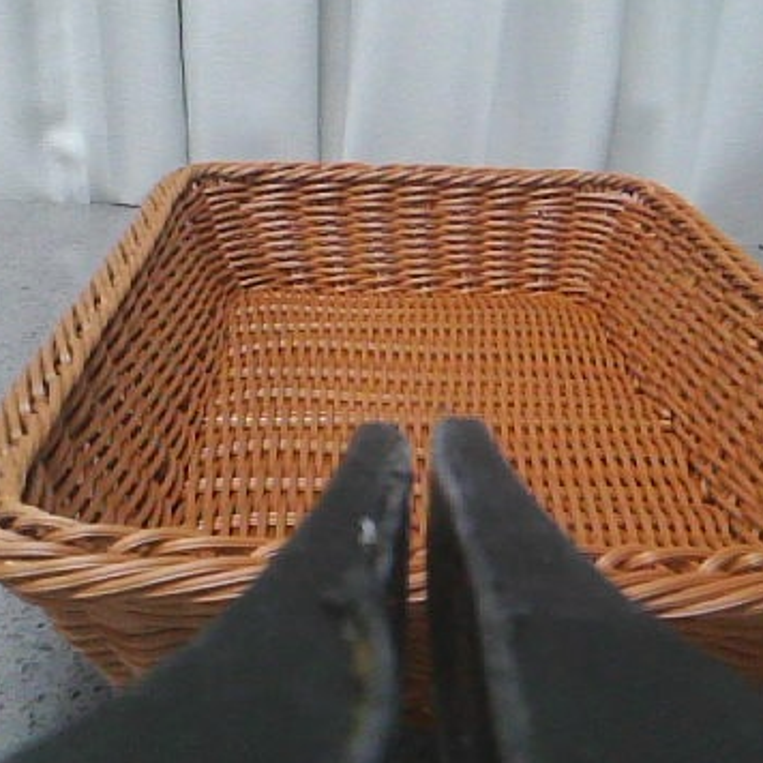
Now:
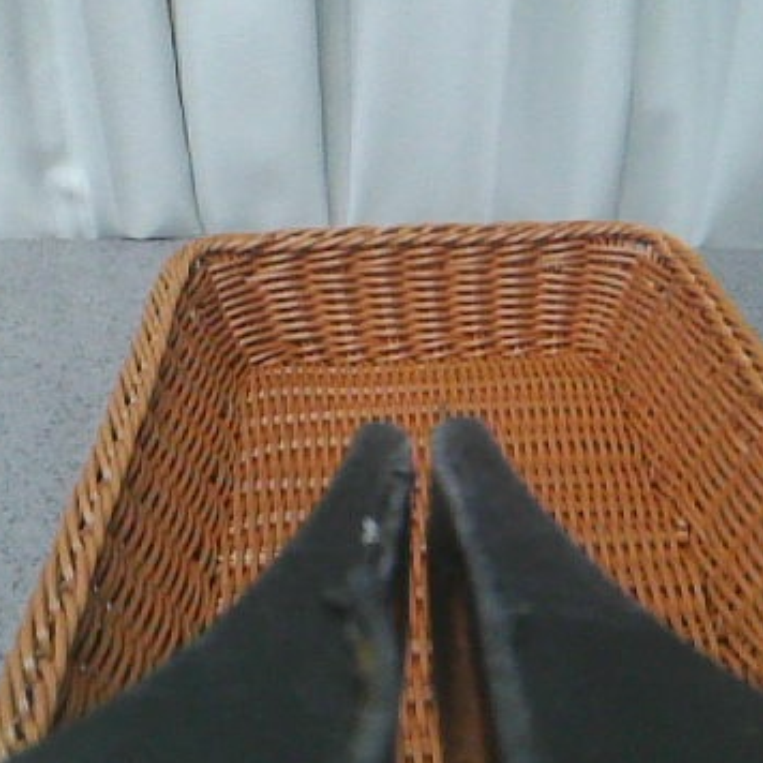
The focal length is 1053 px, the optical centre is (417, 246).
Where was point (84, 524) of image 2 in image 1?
[80, 327]
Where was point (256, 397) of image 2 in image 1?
[244, 310]
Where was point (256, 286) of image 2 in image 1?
[249, 212]
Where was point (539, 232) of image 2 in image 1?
[528, 176]
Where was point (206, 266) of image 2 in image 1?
[201, 188]
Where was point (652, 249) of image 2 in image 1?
[639, 195]
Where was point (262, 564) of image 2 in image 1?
[248, 425]
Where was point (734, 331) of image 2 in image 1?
[722, 245]
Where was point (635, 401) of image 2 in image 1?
[619, 328]
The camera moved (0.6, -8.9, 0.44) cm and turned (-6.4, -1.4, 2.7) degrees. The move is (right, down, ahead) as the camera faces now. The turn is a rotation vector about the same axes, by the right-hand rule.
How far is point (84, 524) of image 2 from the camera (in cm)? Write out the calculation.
In image 1: (80, 327)
Lens distortion: small
Corrected for the turn = (80, 327) rotated by (6.4, 1.4, -2.7) degrees = (111, 224)
Disparity in y = 224 − 524 = -300 px
Pixels from centre = 224 − 246 = -22 px
Depth = (focal length × move down − pixels from centre × move ahead) / disparity = (1053 × (-8.9) − (-22) × 0.44) / (-300) = (-9371.7 − (-9.68)) / (-300) = -9362.02 / (-300) = 31.2 cm
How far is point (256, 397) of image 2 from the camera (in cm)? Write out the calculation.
In image 1: (244, 310)
Lens distortion: small
Corrected for the turn = (244, 310) rotated by (6.4, 1.4, -2.7) degrees = (271, 200)
Disparity in y = 200 − 397 = -197 px
Pixels from centre = 200 − 246 = -46 px
Depth = (focal length × move down − pixels from centre × move ahead) / disparity = (1053 × (-8.9) − (-46) × 0.44) / (-197) = (-9371.7 − (-20.24)) / (-197) = -9351.46 / (-197) = 47.5 cm
